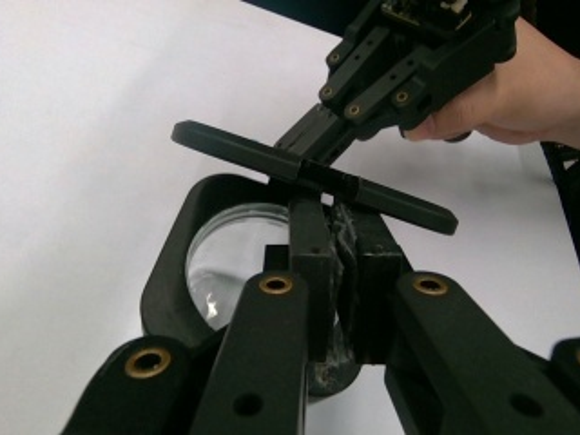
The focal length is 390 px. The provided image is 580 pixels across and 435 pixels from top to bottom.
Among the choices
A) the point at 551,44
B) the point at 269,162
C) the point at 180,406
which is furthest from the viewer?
the point at 551,44

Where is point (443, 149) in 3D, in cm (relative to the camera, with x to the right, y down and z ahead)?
(13.2, -5.9, 33.9)

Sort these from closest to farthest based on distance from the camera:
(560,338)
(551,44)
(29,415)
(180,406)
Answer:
(180,406) < (29,415) < (551,44) < (560,338)

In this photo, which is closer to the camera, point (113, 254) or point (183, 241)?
point (183, 241)

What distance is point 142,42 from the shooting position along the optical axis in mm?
313

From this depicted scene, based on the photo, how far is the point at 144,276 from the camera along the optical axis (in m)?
0.206

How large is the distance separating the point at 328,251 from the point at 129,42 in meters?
0.302

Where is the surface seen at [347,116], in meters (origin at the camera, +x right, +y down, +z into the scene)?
(0.026, -0.047, 0.182)

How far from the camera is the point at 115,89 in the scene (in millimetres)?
276

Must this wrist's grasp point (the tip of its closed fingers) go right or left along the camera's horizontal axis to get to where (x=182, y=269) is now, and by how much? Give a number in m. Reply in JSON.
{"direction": "left", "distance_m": 0.044}

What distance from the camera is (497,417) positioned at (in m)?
0.046

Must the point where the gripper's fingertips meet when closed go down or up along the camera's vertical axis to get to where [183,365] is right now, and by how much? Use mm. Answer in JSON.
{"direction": "down", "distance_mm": 20}

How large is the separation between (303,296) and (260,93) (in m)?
0.273

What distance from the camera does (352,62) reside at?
0.620 ft

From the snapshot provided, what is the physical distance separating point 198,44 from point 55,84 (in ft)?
0.392

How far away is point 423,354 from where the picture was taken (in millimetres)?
61

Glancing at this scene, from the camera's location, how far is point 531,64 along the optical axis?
19.8cm

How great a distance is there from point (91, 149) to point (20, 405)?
0.145 meters

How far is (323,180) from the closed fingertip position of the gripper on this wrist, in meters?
0.013

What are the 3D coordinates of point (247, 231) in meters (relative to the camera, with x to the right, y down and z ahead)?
(-0.015, 0.005, 0.141)

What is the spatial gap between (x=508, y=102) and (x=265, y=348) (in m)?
0.200

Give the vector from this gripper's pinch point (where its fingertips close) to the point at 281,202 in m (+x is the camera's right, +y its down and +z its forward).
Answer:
(-0.013, -0.008, 0.046)

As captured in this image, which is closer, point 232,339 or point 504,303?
point 232,339

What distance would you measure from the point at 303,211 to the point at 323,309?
2.8cm

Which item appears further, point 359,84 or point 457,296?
point 359,84

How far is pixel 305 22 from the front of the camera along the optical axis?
41.1 cm

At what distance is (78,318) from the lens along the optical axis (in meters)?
0.186
